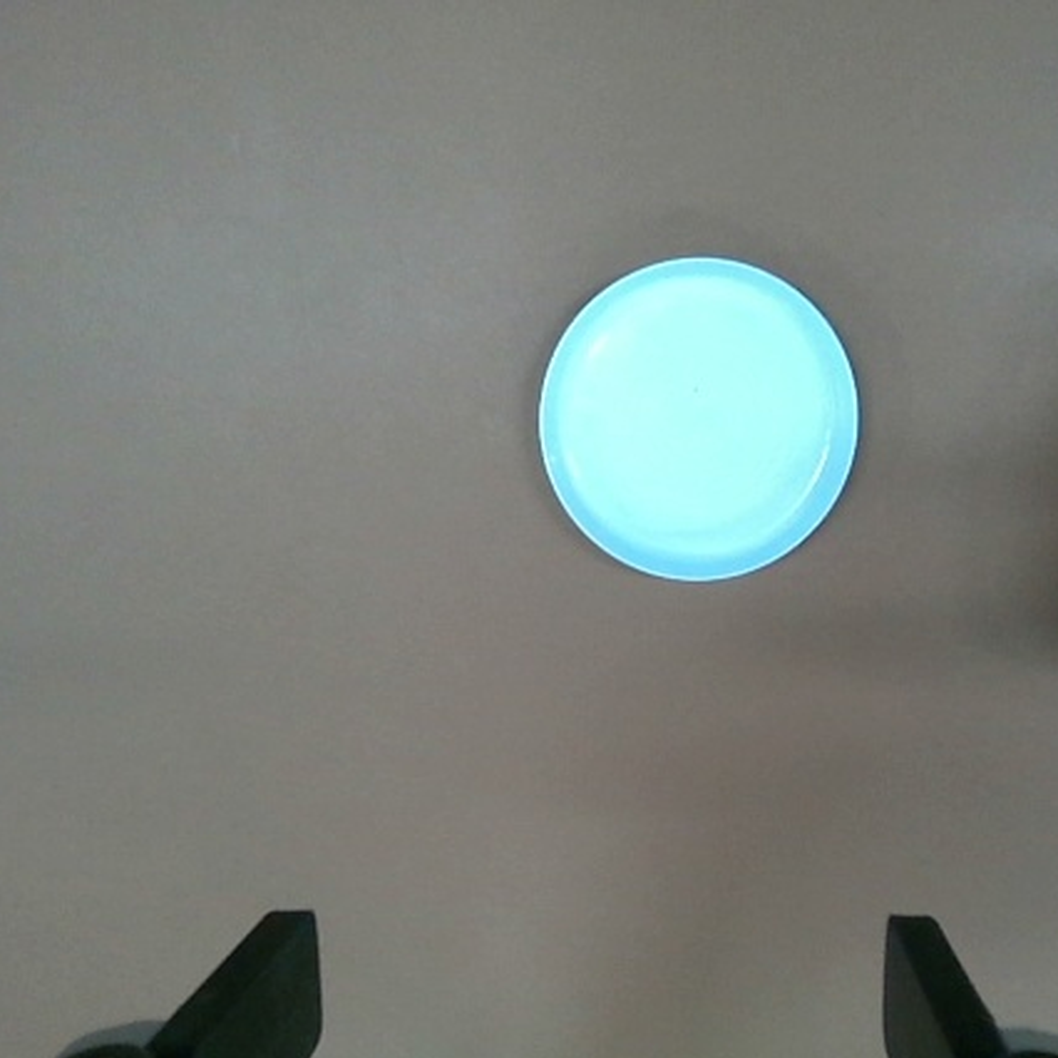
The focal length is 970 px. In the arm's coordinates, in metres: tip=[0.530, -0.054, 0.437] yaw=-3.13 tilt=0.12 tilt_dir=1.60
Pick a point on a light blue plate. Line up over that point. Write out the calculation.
Light blue plate: at (699, 418)
Where the gripper would land: (641, 561)
Error right in the image ≈ 0.036 m
Error up in the image ≈ 0.084 m
Image right, in the arm's axes = (cos(yaw), sin(yaw)) = (cos(-3.13), sin(-3.13)) = (-1.000, -0.012)
Image up, in the arm's axes = (-sin(yaw), cos(yaw)) = (0.012, -1.000)
Move = error right × image right + error up × image up = 0.036 × (-1.000, -0.012) + 0.084 × (0.012, -1.000) = (-0.035, -0.084) m
New position = tip + move = (0.530, -0.054) + (-0.035, -0.084) = (0.495, -0.138) m
Length of the move = √((-0.035)² + (-0.084)²) = 0.091 m
Already lined up (within 0.02 m)? 0.091 ≥ 0.02, so no
